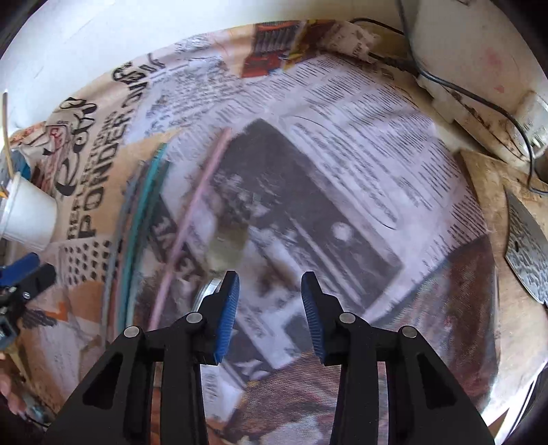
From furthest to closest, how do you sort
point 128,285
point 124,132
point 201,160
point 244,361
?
point 124,132, point 201,160, point 128,285, point 244,361

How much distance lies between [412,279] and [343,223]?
67 millimetres

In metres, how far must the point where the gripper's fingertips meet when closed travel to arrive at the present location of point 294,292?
0.017

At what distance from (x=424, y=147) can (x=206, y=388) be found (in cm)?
27.3

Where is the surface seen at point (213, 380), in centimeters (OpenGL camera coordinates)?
(-3.7, -10.6, -11.5)

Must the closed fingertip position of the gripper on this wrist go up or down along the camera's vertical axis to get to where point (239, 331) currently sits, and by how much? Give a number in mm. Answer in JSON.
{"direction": "down", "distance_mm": 32}

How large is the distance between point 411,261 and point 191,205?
171 mm

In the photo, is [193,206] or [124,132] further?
[124,132]

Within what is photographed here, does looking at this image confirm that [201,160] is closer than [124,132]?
Yes

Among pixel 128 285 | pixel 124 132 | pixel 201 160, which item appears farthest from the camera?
pixel 124 132

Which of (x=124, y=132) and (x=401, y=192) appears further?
(x=124, y=132)

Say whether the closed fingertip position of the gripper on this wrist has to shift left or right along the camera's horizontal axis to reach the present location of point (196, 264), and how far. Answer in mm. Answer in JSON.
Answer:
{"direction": "left", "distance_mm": 51}

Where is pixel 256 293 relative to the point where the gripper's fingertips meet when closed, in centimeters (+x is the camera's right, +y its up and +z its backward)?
(-0.8, -0.7, -0.3)

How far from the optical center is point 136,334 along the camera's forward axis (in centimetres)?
6.3

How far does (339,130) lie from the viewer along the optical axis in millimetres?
165

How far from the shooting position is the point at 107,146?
20.6 centimetres

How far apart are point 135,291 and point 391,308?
19.1cm

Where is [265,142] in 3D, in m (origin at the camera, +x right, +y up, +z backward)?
(-0.002, 0.070, -0.167)

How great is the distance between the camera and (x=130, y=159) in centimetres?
18.8

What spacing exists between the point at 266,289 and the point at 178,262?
67 mm

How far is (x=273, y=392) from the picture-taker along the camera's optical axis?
0.109 m

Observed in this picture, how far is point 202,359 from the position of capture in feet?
0.209

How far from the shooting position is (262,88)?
19.6cm

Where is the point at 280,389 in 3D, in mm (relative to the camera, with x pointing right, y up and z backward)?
(8, -108, -109)

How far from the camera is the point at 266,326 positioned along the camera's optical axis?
0.409 feet

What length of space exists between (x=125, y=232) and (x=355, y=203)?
191 mm

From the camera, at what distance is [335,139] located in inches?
6.35
